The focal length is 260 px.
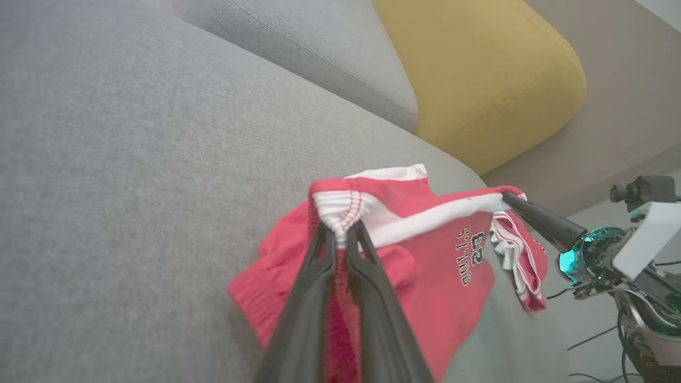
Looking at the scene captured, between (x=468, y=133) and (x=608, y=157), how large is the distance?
1.236 ft

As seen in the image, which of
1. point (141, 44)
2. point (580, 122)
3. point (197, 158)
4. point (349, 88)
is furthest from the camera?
point (580, 122)

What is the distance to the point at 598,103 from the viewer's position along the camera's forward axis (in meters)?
0.671

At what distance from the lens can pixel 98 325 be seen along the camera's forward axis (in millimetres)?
110

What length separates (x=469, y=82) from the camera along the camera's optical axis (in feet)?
2.203

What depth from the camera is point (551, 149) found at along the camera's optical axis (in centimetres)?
75.3

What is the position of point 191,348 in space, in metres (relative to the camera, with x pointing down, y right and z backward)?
(0.073, -0.074, -0.127)

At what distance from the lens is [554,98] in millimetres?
613

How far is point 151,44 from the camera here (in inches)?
8.07

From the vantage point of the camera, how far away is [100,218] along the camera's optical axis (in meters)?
0.128

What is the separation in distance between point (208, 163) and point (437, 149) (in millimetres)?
454

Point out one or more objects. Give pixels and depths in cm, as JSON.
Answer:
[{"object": "rounded yellow cushion", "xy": [479, 80], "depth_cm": 65.3}]

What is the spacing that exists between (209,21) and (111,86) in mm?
343

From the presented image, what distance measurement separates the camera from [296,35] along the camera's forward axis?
47.0cm

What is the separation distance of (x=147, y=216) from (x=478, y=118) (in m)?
0.730

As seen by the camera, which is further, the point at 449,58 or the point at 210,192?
the point at 449,58

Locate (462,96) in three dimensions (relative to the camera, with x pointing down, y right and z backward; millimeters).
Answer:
(-283, 324, -678)

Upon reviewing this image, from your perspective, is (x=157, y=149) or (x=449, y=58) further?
(x=449, y=58)
